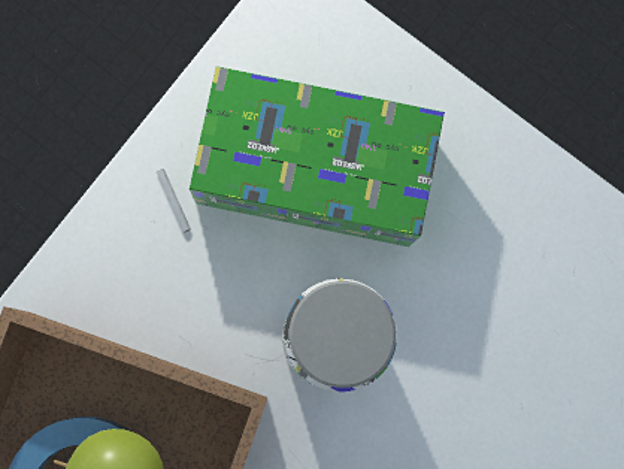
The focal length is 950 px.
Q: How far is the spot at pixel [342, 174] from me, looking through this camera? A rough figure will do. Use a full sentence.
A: The estimated depth of the spot at pixel [342, 174] from the camera is 0.70 metres.
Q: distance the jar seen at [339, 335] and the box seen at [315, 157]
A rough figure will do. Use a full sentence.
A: Measured point to point, the jar seen at [339, 335] and the box seen at [315, 157] are 0.15 metres apart.
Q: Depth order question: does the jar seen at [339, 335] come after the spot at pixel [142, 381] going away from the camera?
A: No.
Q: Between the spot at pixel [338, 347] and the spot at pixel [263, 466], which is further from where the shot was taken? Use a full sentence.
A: Comparing the spot at pixel [263, 466] with the spot at pixel [338, 347], the object at greater depth is the spot at pixel [263, 466].
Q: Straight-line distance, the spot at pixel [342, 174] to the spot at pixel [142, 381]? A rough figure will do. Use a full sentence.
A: The spot at pixel [342, 174] and the spot at pixel [142, 381] sit about 0.23 metres from each other.
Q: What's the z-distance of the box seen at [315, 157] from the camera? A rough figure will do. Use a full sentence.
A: Relative to the camera, the box seen at [315, 157] sits at a depth of 0.71 metres.
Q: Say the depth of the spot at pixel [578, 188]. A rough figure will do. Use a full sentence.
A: Seen from the camera, the spot at pixel [578, 188] lies at a depth of 0.78 metres.
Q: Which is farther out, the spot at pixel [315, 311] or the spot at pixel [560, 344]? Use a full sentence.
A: Between the spot at pixel [315, 311] and the spot at pixel [560, 344], the more distant from the lens is the spot at pixel [560, 344].
